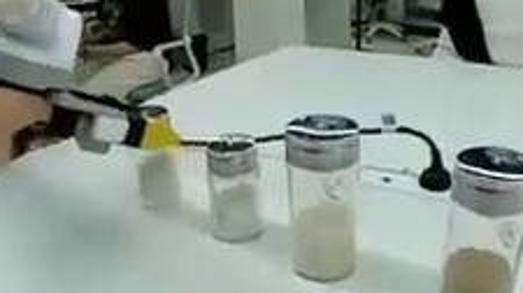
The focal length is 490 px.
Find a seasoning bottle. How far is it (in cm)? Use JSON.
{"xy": [319, 140], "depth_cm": 34.2}
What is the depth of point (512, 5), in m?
1.07
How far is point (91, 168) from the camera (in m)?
0.59
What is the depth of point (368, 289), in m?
0.37
